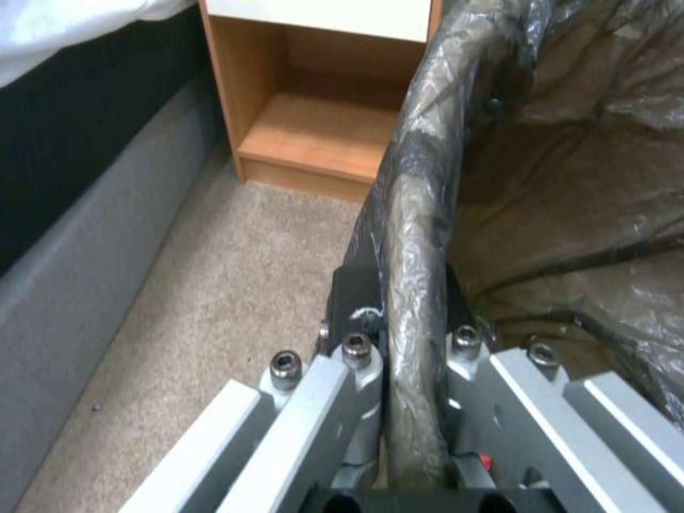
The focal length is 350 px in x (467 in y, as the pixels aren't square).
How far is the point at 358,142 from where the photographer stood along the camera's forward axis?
0.74m

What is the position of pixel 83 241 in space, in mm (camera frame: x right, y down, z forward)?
(-369, -27, 484)

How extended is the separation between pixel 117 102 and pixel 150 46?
9.4 cm

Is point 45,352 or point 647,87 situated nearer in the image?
point 647,87

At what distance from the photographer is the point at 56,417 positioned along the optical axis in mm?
481

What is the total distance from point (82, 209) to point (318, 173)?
406mm

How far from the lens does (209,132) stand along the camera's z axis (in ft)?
2.56

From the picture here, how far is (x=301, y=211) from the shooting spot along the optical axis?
2.383 feet

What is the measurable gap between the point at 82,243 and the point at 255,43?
44.7 cm

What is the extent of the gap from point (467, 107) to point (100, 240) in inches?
22.00

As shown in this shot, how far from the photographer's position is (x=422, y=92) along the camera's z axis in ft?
0.44

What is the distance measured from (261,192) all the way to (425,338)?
2.294 ft

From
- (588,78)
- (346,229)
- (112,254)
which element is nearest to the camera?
(588,78)

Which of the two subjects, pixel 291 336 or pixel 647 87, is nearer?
pixel 647 87

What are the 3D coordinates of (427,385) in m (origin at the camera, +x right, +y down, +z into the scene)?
(0.024, 0.026, 0.100)

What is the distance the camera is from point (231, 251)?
67.0 centimetres

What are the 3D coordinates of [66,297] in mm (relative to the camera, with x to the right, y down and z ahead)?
(-381, 31, 469)

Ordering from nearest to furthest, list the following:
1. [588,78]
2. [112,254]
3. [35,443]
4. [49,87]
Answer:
[588,78] → [49,87] → [35,443] → [112,254]

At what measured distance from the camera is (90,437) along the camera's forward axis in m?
0.49

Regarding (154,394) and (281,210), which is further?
(281,210)

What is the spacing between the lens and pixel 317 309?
23.77 inches

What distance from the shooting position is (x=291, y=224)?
0.71 metres

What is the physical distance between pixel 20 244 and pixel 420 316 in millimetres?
508
